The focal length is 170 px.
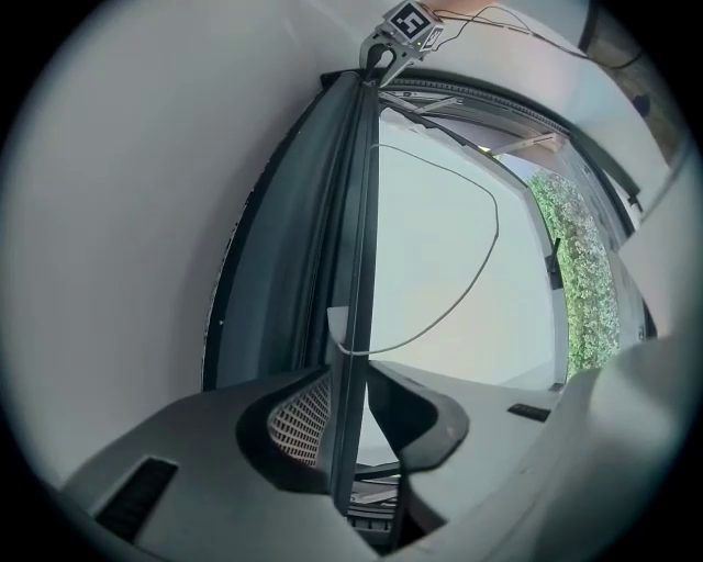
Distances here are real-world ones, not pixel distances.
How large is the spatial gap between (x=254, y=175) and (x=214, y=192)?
0.267 feet

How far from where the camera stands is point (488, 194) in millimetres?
392

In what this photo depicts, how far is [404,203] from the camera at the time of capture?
305mm

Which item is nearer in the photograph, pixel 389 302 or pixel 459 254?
pixel 389 302

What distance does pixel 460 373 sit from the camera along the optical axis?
0.650ft

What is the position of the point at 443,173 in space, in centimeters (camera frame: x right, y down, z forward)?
(24.0, -28.1, 36.5)

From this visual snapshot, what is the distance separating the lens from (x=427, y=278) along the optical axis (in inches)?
10.34

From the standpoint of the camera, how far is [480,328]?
0.837 feet

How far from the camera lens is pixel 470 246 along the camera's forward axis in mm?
309

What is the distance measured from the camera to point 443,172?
367 mm

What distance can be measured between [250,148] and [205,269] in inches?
7.29

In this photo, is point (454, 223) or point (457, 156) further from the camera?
point (457, 156)

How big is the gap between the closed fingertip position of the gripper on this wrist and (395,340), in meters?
0.115

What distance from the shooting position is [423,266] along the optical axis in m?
0.268

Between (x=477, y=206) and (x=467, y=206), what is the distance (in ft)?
0.153

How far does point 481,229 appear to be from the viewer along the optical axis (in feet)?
1.104

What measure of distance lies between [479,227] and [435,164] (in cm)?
20.9

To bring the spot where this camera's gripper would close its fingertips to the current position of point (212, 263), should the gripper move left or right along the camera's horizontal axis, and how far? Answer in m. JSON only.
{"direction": "left", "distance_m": 0.171}

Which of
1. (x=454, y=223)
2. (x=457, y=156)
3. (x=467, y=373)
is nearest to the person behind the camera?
(x=467, y=373)

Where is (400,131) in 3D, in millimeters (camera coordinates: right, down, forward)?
(143, -445, 388)

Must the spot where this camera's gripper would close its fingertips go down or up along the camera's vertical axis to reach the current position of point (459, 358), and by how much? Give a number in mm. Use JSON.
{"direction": "down", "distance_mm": 63}

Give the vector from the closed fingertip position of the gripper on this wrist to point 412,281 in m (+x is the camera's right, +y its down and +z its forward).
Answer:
(0.087, -0.050, 0.145)

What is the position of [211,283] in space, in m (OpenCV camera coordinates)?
(-0.164, 0.005, 0.159)

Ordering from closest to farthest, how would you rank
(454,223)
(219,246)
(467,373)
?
1. (219,246)
2. (467,373)
3. (454,223)

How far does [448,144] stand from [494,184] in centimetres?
21.4

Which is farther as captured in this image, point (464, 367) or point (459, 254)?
point (459, 254)

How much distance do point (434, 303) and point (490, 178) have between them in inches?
22.16
